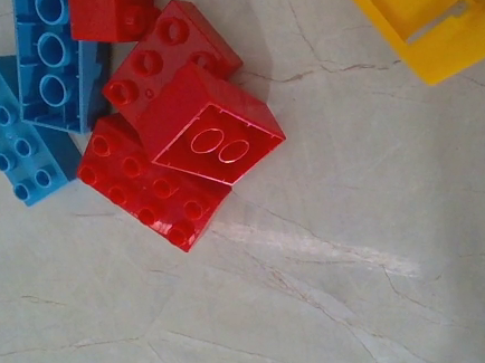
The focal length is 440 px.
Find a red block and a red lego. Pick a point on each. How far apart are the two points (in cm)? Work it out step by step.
Red block: at (176, 203), depth ≈ 19.1 cm
Red lego: at (180, 39), depth ≈ 16.0 cm
Difference across the image ≈ 5.8 cm
Depth difference = 19.1 − 16.0 = 3.1 cm
Distance = √(difference across the image² + depth difference²) = √(5.8² + 3.1²) = 6.6 cm
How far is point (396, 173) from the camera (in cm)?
17.8
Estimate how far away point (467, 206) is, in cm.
17.5
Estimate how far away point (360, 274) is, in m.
0.20
